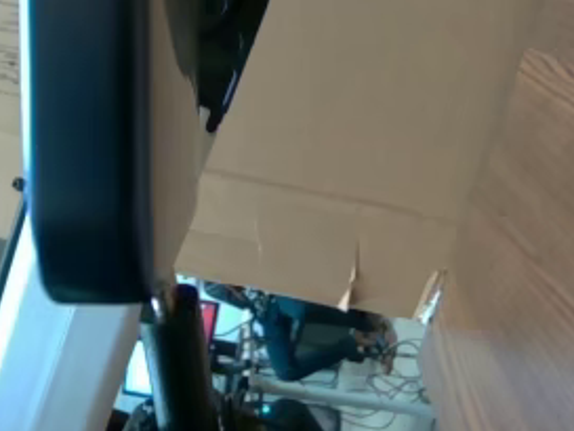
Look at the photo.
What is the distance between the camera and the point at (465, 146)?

That's 81.2 centimetres.

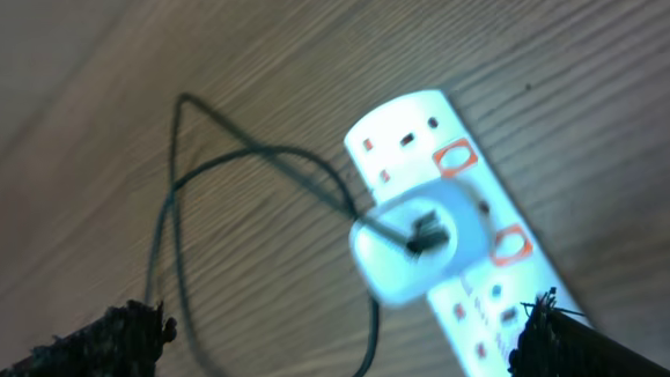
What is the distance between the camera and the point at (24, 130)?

That's 47.7 centimetres.

